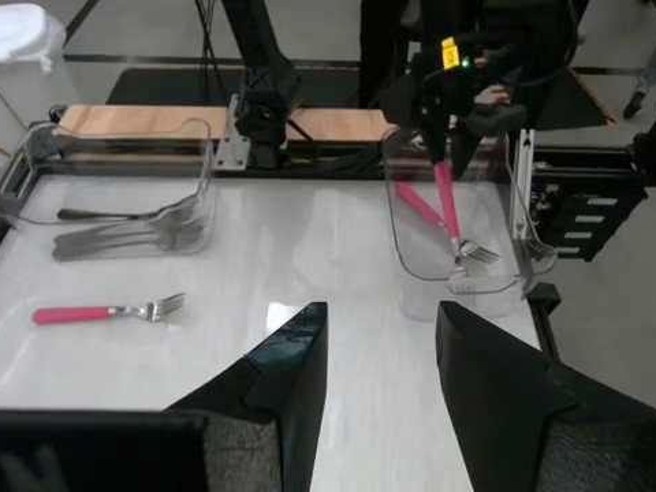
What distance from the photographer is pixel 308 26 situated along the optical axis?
8.898ft

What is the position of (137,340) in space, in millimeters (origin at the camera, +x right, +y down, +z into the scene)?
(-228, 114, 532)

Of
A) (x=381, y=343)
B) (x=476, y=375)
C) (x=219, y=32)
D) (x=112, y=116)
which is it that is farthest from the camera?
(x=219, y=32)

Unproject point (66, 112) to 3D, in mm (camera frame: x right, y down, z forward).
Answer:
(-473, -241, 808)

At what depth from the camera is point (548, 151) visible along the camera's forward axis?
0.696 m

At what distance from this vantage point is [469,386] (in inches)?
3.27

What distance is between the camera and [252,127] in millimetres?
654

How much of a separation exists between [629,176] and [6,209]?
0.893m

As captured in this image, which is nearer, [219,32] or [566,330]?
[566,330]

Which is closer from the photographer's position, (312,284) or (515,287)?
(515,287)

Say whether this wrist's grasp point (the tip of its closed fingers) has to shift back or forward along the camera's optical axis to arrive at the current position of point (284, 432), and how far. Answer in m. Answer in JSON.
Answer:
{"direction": "back", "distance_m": 0.047}

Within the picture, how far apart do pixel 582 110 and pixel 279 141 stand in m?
2.116

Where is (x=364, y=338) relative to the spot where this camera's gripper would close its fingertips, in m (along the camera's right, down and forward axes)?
(0.031, 0.090, 0.420)

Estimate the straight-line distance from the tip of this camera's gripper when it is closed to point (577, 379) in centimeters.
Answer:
5.0

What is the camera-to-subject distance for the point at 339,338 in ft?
1.738

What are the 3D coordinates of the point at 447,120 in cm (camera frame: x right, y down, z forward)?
(12.8, -13.4, 47.1)

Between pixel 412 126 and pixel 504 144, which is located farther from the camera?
pixel 504 144

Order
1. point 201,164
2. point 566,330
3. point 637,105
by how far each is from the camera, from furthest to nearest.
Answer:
point 637,105 → point 566,330 → point 201,164

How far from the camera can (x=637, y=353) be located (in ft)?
4.598

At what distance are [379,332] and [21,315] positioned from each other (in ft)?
1.461

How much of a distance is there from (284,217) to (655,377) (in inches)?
54.05

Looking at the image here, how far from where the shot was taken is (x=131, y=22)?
9.008 ft

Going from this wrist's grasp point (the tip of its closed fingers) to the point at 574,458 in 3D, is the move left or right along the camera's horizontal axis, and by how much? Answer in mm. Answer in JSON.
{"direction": "right", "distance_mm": 17}

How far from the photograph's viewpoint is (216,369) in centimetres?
50.9

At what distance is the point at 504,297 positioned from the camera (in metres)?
0.529

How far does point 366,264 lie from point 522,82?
0.300m

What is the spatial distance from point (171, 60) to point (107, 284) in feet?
7.424
